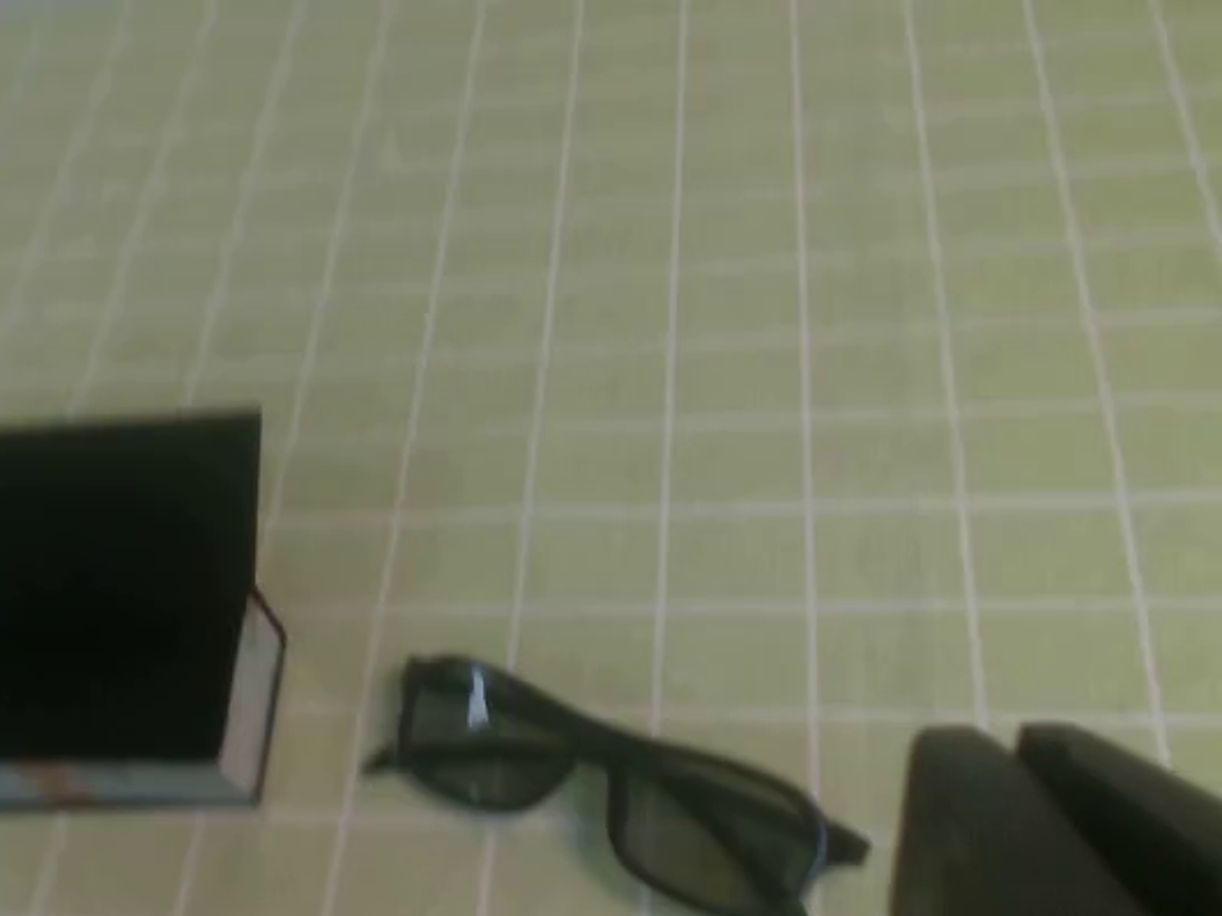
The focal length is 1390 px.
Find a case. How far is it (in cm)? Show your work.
Position in the image: (26, 608)
Endpoints: (11, 429), (19, 808)
Span in the image = √((19 - 11)² + (808 - 429)²) = 379 px
Actual span ≈ 12.9 cm
Depth = focal length · actual span / span in the image = 1390 · 12.9 / 379 = 47.3 cm
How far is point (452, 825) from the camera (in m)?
0.446
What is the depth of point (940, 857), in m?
0.107
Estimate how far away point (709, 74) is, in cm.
62.7
